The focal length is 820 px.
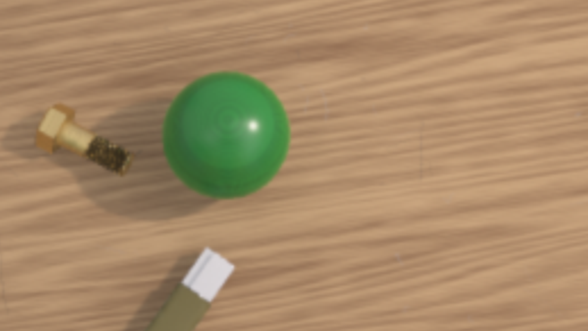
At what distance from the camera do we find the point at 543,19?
1.061 ft

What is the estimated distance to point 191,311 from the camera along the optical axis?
0.901 feet

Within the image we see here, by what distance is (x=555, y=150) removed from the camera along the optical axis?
0.31 m

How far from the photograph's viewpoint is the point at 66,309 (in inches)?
11.05

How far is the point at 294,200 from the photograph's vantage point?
0.30 meters

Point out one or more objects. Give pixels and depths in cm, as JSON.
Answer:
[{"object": "plug", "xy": [173, 323], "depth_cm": 27.3}, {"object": "bolt", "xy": [80, 141], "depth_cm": 28.0}, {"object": "ball", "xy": [225, 134], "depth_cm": 25.7}]

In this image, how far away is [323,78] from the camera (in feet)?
1.01

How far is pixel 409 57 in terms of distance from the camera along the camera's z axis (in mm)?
314

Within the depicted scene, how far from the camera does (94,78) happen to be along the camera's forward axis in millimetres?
298
